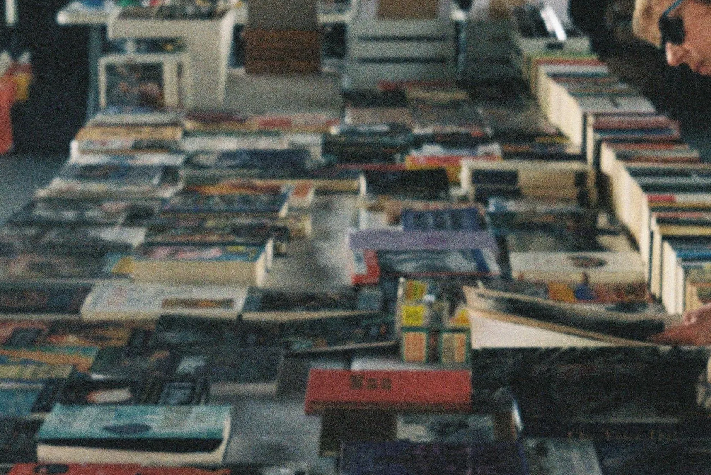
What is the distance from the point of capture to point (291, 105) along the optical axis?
456cm

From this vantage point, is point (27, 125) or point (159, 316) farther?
point (27, 125)

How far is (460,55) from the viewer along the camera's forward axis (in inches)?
191

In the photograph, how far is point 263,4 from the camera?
4851mm

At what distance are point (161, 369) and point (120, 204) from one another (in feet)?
3.45

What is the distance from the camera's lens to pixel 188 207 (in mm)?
3331

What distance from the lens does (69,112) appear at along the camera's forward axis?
805cm

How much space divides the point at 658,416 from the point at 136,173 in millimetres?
1833

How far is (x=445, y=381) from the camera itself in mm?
2354

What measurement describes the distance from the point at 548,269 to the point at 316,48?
2.13 meters

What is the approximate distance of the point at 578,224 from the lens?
127 inches

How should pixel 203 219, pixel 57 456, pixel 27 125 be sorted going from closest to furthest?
pixel 57 456 < pixel 203 219 < pixel 27 125

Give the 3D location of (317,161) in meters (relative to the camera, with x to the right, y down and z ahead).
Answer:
(-0.10, -0.20, 3.79)

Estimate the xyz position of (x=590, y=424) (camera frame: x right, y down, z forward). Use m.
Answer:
(0.36, 0.29, 2.21)

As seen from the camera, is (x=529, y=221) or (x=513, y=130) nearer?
(x=529, y=221)

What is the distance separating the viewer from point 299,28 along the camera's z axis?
191 inches

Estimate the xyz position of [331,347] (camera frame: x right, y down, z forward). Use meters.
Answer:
(-0.04, 0.19, 2.57)

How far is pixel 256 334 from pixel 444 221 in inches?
29.3

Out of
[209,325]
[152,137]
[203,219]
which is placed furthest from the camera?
[152,137]

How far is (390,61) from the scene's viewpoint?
15.8 feet

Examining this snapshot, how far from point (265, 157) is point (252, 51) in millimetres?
1142

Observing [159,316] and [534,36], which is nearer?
[159,316]

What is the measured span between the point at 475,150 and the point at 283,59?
1275mm
